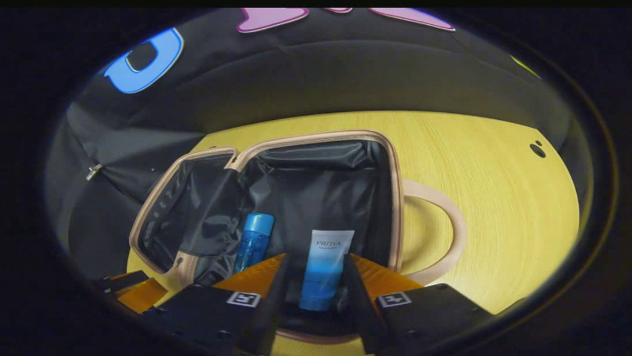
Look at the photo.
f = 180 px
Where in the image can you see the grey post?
Not in view.

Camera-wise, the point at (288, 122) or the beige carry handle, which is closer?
beige carry handle

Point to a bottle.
(254, 246)

